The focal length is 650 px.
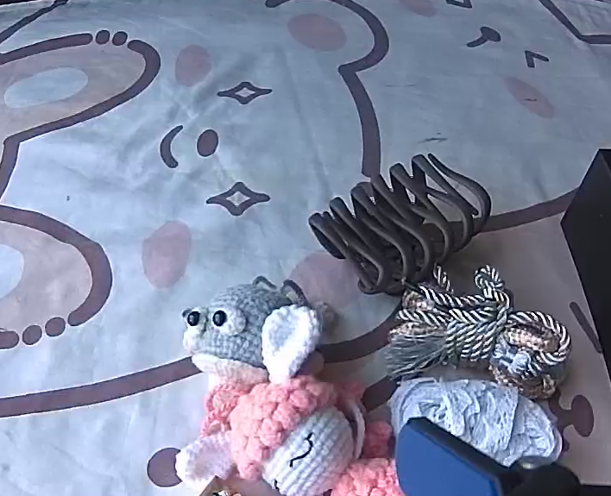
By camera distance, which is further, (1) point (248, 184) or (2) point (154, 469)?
(1) point (248, 184)

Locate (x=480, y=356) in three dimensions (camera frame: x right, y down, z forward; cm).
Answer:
(9.1, 5.4, 32.1)

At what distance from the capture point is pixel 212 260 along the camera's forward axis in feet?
1.209

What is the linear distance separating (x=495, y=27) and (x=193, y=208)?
322 mm

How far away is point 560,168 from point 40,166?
0.363 m

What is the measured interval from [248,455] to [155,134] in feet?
0.801

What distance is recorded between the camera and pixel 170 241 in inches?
14.66

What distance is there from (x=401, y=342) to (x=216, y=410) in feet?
0.329

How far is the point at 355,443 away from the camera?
281 millimetres

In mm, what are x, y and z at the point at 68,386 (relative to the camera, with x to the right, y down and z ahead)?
(-124, 74, 320)

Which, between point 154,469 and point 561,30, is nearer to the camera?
point 154,469

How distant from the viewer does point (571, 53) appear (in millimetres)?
520

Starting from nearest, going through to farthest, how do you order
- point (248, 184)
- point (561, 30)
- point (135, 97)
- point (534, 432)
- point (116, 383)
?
point (534, 432), point (116, 383), point (248, 184), point (135, 97), point (561, 30)

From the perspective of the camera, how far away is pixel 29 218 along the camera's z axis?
38.2 centimetres

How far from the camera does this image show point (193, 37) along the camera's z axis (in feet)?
1.603

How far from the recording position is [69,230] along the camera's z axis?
37.8 cm

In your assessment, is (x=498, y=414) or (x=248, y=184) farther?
(x=248, y=184)

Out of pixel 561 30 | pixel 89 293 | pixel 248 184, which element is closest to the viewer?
pixel 89 293

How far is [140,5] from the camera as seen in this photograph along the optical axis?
507mm

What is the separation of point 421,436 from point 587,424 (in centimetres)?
24.7

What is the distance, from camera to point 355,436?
0.287m

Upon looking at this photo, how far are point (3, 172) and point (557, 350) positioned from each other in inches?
14.29

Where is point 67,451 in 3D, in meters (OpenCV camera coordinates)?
(-0.119, 0.104, 0.300)
